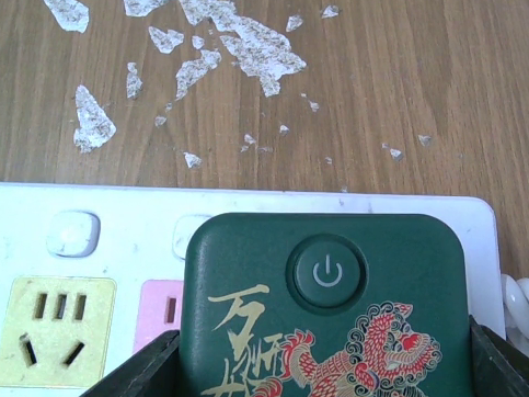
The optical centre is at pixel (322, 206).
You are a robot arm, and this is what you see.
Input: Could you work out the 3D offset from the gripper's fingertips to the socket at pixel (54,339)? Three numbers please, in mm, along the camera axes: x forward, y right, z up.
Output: (38, -85, -9)
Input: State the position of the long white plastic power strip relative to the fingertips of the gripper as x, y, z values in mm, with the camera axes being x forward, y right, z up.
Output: (50, -60, 27)
